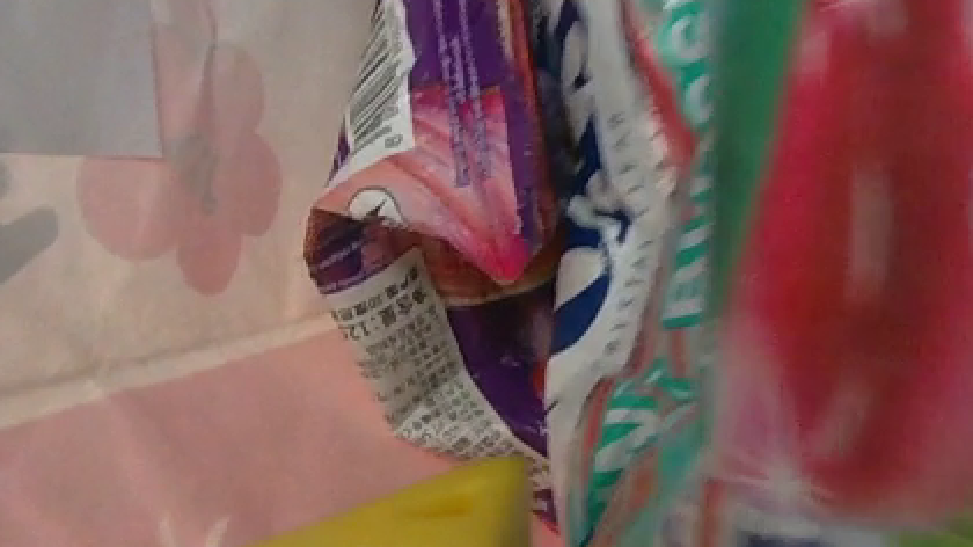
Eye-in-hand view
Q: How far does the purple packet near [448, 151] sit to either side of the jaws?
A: For the purple packet near [448, 151]: 0.8in left.
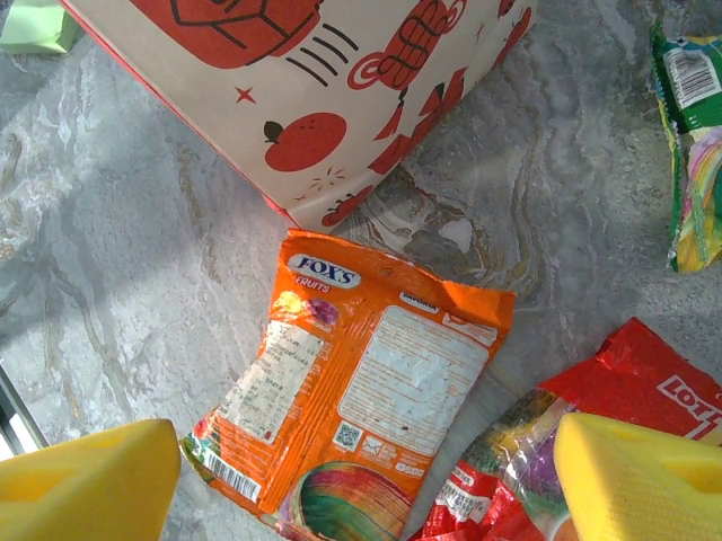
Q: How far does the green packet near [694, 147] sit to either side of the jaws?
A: For the green packet near [694, 147]: 6.3in right.
